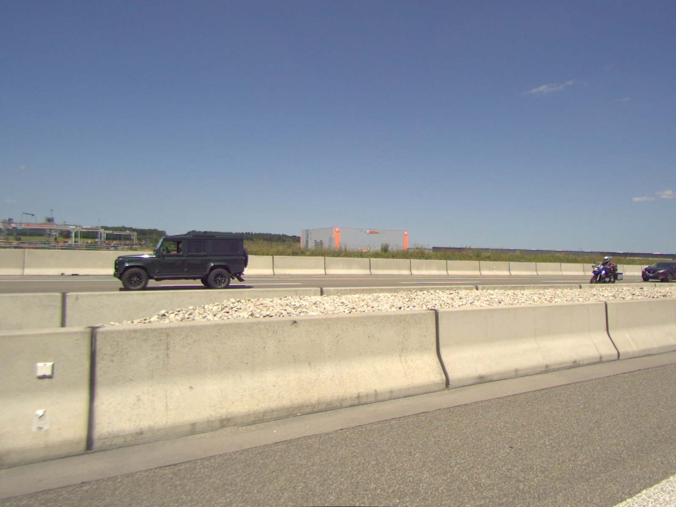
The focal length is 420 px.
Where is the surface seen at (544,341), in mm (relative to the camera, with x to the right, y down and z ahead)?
(2929, 1194, 5816)

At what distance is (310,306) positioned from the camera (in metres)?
5.52

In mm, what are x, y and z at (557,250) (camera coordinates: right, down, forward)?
(23836, -268, 44683)

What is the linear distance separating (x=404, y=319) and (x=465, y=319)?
95cm

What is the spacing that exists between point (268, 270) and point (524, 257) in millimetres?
32875

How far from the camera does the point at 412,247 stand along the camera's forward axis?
3568cm

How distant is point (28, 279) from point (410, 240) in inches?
1046

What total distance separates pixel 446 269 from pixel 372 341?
2875cm

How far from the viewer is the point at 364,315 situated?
447 cm

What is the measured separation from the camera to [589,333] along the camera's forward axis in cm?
627

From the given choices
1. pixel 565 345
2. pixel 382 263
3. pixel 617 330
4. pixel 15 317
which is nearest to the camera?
pixel 15 317

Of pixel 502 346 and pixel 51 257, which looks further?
pixel 51 257

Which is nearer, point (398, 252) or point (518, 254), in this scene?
point (398, 252)

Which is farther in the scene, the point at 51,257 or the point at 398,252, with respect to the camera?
the point at 398,252

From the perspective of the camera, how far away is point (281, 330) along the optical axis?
404 cm

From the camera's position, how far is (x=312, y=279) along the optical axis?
21217 mm

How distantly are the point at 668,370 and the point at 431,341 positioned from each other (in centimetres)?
351

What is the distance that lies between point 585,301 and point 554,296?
977mm

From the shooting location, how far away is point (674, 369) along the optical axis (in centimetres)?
561

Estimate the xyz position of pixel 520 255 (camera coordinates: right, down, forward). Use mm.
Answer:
(18384, 210, 41349)

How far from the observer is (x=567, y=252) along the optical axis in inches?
1794

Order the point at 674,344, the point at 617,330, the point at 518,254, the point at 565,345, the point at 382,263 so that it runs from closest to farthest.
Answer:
1. the point at 565,345
2. the point at 617,330
3. the point at 674,344
4. the point at 382,263
5. the point at 518,254

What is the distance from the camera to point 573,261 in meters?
39.8
